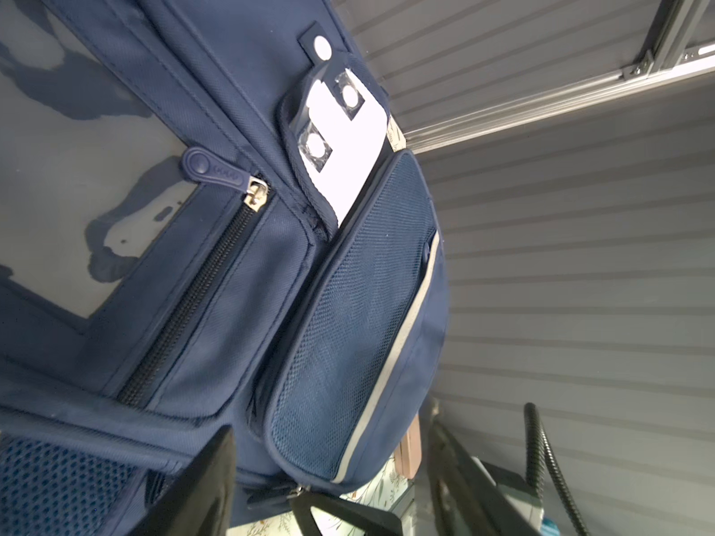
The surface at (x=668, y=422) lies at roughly 20 inches from the camera.
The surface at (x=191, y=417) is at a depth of 5 inches.
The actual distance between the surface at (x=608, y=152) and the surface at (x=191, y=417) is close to 29 inches.
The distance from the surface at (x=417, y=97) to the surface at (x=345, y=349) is 24 inches.
